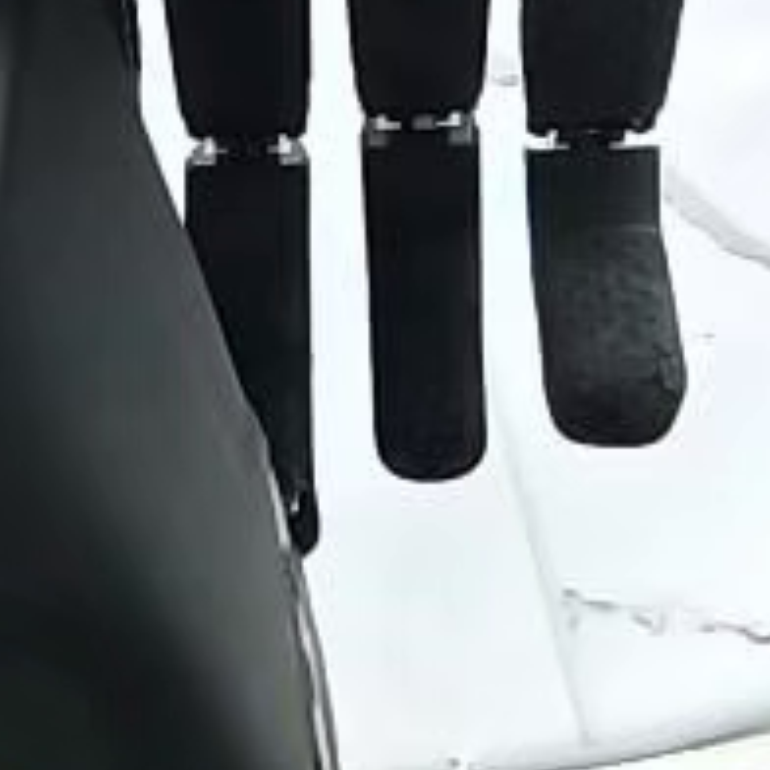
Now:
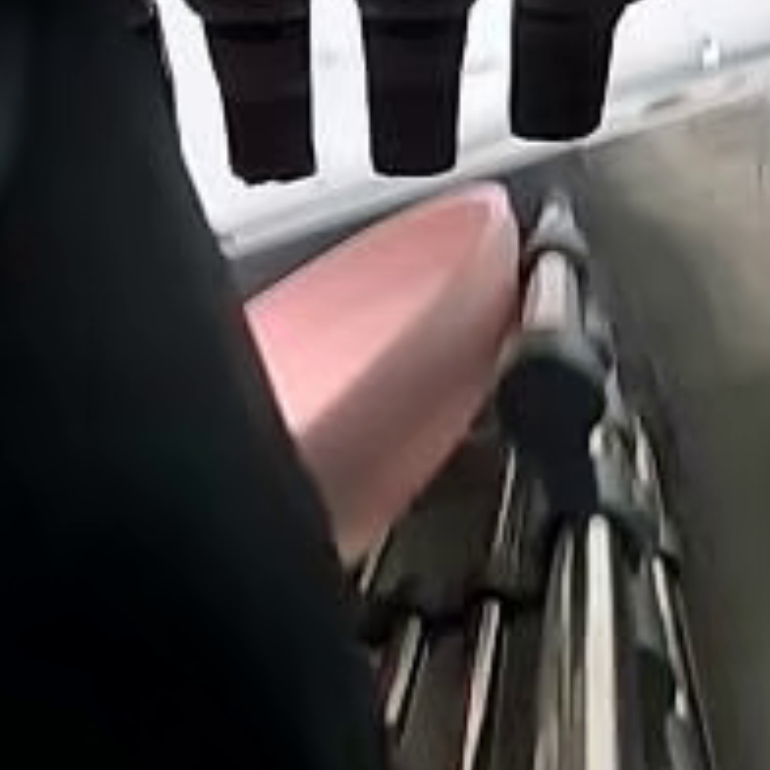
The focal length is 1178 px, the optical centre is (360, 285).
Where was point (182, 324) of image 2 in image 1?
on the gripper
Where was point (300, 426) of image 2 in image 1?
out of view
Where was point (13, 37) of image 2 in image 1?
on the gripper
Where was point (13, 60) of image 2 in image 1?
on the gripper
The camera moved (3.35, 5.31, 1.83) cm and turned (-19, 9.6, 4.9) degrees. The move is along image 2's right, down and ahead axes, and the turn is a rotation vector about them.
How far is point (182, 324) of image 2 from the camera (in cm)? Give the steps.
Same point in image 1: it moves with the camera, so can't triangulate
Depth ≈ 5.4 cm
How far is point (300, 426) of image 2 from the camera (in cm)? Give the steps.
Same point in image 1: out of view, so can't triangulate
Depth ≈ 12.8 cm
